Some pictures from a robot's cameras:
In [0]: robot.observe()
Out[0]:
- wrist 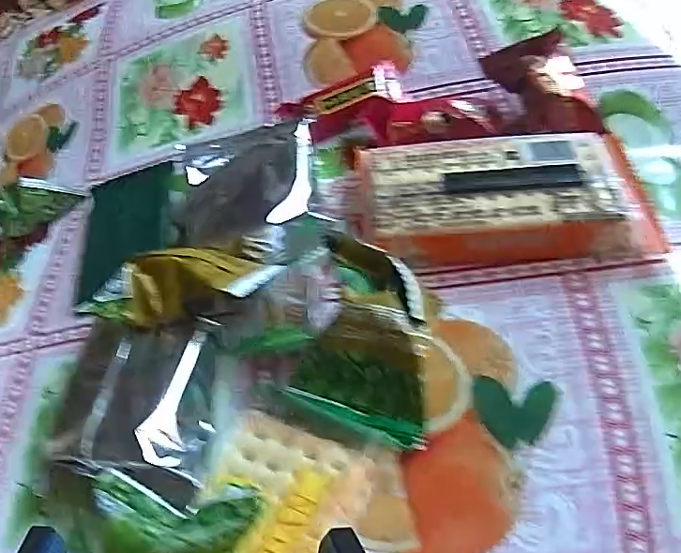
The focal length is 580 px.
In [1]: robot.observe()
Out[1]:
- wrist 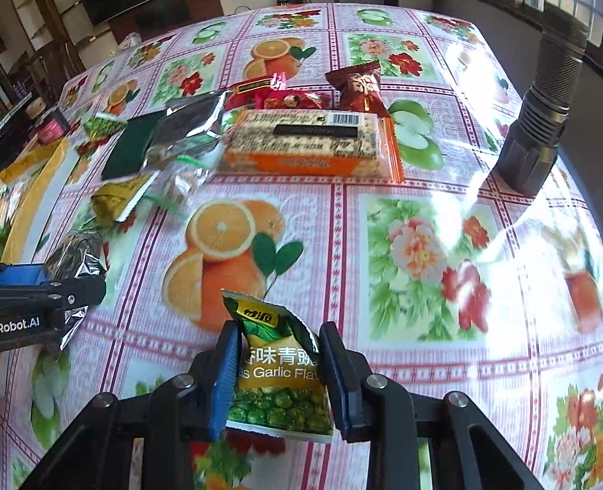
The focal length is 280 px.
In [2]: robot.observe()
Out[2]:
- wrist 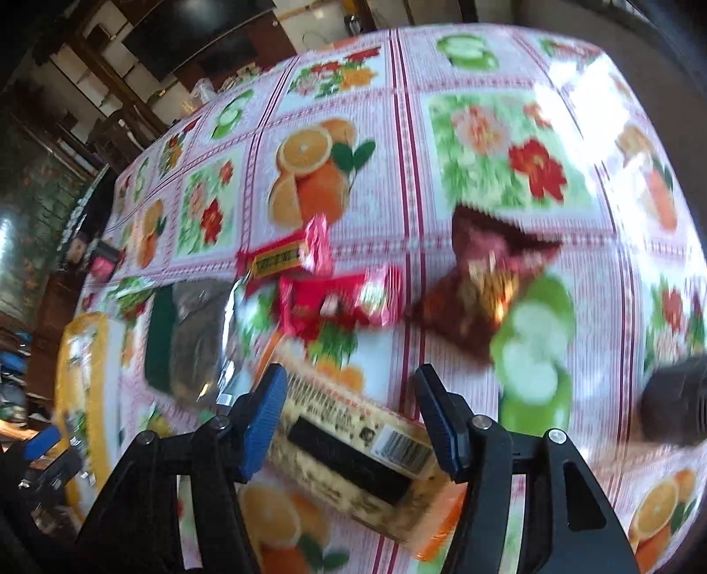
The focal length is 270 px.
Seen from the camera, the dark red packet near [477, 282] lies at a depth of 0.097 meters.
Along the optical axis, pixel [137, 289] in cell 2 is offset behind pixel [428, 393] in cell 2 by 0.109 meters.
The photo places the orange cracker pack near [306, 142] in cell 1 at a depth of 0.174 meters.
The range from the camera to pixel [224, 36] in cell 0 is 0.351 meters.
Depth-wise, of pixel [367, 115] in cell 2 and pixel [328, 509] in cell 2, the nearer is pixel [328, 509] in cell 2.
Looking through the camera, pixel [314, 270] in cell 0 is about 0.202 meters away.
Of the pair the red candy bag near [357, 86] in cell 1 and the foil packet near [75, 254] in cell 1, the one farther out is the red candy bag.
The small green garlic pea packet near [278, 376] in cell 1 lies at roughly 0.093 meters from the camera.
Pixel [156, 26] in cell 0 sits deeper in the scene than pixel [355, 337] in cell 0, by 0.201 meters.
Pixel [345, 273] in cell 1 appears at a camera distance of 0.144 meters.
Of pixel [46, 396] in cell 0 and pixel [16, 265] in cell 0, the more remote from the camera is pixel [16, 265] in cell 0.
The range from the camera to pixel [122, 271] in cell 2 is 0.287 meters.
